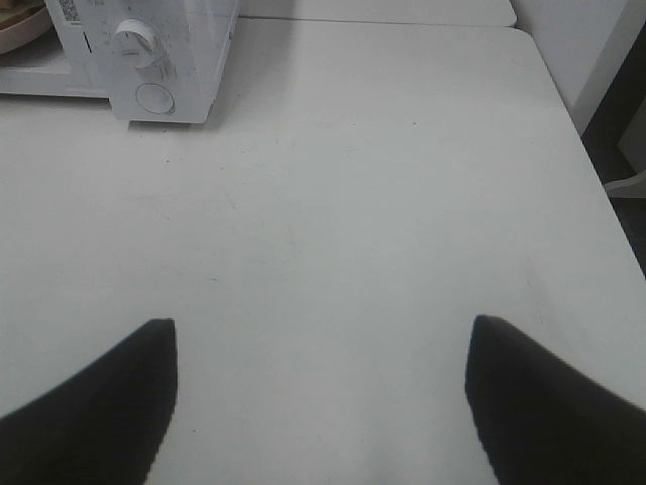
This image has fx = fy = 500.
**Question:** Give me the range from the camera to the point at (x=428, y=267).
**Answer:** About 0.434 metres

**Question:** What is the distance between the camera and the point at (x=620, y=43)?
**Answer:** About 0.523 metres

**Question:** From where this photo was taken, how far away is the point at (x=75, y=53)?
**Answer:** About 0.462 metres

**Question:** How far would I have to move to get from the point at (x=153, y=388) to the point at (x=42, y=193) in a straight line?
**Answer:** About 0.440 metres

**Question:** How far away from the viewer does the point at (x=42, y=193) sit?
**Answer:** About 0.475 metres

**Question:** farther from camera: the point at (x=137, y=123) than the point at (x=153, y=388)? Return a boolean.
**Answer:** True

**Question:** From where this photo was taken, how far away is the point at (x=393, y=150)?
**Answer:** About 0.529 metres

